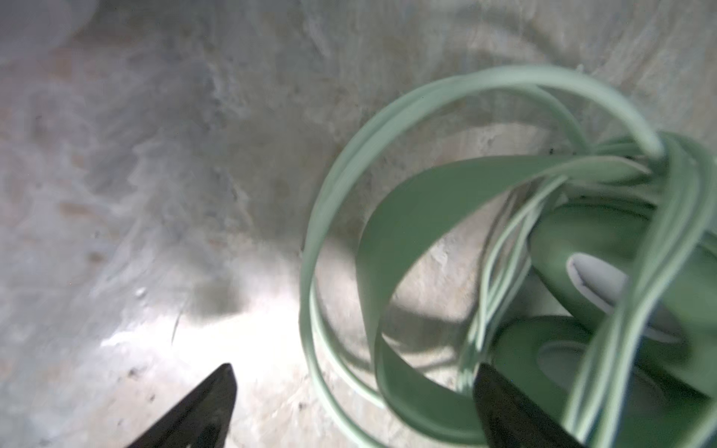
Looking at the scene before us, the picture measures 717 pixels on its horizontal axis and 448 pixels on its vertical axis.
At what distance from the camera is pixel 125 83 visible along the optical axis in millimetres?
85

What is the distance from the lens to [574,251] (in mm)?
131

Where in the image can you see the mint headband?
(407, 217)

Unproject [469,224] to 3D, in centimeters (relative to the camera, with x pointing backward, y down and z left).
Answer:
(-15.0, -0.3, -7.0)

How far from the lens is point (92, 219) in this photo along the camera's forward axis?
9.1 cm

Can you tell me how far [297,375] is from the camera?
133mm

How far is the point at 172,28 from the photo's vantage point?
0.086m

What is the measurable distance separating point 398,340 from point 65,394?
152mm

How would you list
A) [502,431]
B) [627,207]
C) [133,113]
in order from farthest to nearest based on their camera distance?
[627,207], [133,113], [502,431]

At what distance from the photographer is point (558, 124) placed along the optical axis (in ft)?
0.509

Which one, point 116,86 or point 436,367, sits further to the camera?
point 436,367

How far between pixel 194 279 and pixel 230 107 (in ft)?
0.220

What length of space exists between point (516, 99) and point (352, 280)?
0.429 feet

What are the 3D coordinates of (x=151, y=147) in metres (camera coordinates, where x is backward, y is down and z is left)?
(-0.092, -0.028, 0.074)

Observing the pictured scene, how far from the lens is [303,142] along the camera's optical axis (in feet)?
0.356

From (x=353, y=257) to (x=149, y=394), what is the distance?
0.107m

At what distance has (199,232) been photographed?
0.338ft

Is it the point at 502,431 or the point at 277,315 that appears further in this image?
the point at 277,315
